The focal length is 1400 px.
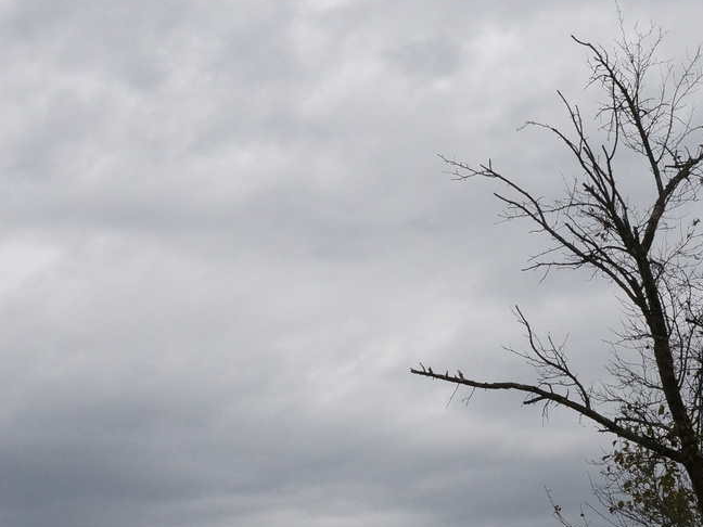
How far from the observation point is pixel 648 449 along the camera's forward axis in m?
22.2

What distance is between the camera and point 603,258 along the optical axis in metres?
23.7

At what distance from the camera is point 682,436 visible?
22.2m

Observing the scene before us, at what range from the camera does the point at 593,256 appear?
933 inches
